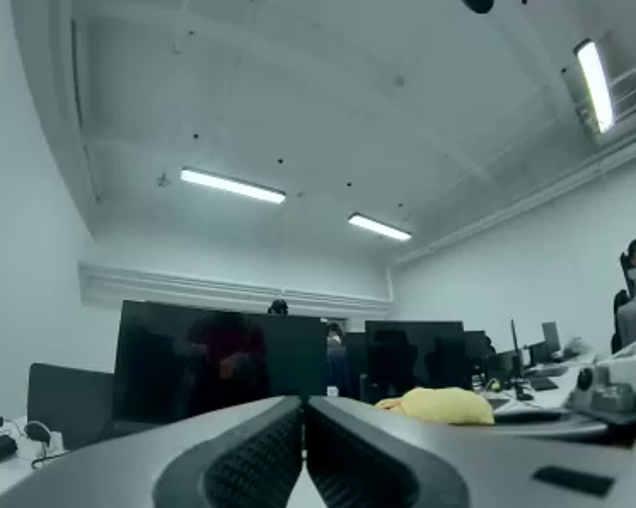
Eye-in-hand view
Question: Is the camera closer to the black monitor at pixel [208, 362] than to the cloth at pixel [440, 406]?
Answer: no

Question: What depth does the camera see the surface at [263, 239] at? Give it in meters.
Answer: 4.267

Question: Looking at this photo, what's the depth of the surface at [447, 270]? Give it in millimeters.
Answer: 4259

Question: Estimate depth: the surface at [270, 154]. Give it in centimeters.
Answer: 309.2

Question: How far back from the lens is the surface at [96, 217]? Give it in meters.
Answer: 2.992

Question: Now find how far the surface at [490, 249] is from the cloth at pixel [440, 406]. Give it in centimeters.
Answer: 441.9

